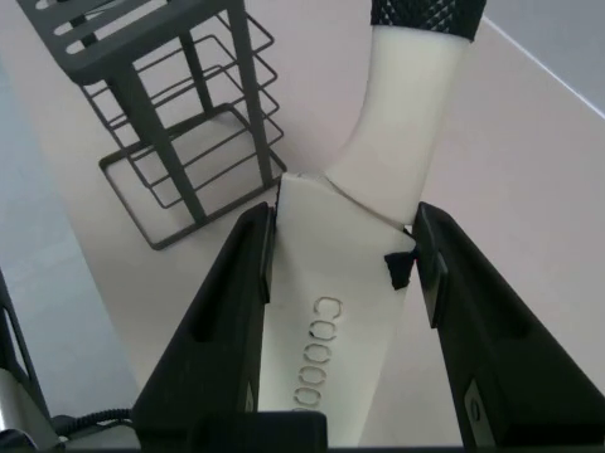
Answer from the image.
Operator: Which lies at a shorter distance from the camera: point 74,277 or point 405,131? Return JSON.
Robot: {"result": "point 405,131"}
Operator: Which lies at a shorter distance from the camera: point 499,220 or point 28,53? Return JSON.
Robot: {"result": "point 499,220"}
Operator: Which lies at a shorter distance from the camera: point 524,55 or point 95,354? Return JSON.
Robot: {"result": "point 524,55"}
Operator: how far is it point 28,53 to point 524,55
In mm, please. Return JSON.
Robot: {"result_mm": 571}
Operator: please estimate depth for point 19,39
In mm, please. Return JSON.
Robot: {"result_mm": 485}
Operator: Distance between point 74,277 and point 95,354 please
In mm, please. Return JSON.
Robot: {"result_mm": 215}
